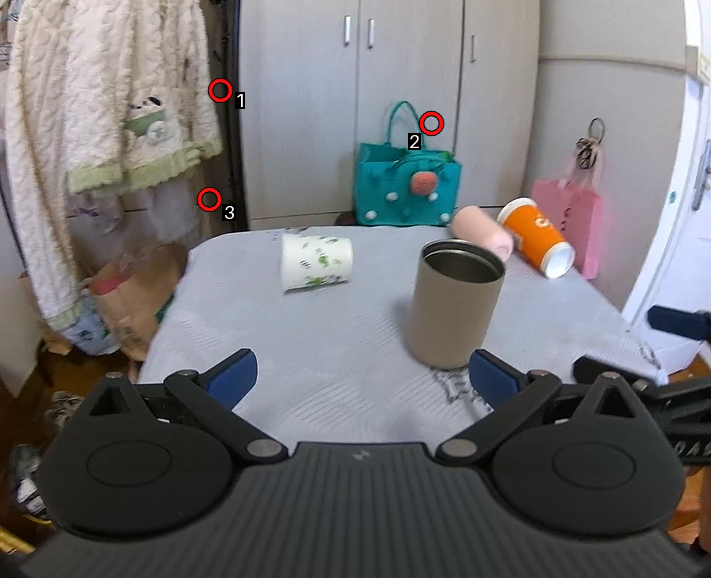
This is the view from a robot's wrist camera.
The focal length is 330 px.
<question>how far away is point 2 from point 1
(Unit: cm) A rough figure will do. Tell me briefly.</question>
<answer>Roughly 76 cm.</answer>
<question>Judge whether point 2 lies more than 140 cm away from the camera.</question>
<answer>no</answer>
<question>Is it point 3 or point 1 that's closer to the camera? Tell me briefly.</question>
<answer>point 1</answer>
